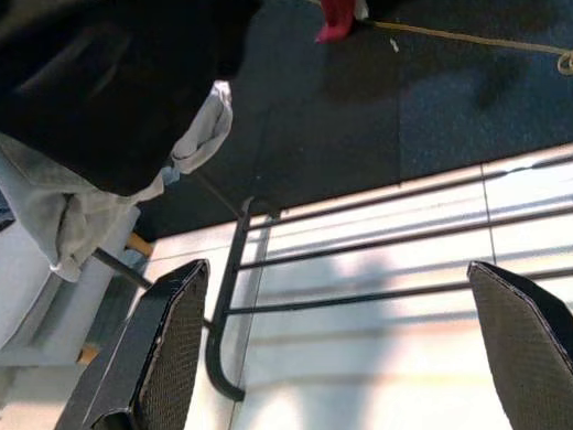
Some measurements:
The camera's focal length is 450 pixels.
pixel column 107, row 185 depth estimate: 360 mm
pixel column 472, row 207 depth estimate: 863 mm
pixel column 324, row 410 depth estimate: 791 mm
